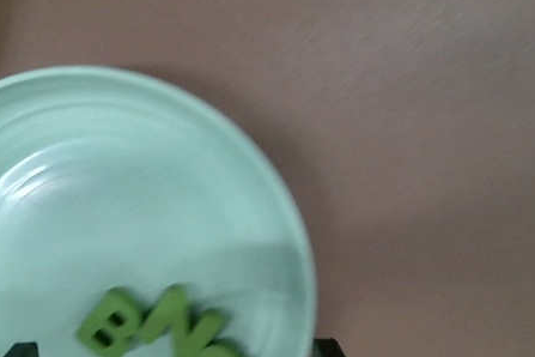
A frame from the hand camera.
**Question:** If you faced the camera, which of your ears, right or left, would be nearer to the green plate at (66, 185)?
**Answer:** right

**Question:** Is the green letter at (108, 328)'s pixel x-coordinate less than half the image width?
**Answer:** yes

